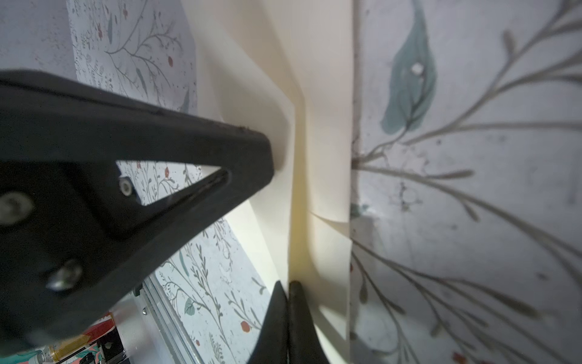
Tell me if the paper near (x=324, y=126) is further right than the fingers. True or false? true
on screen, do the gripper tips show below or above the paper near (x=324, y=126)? below
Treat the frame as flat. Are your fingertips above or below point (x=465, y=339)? above
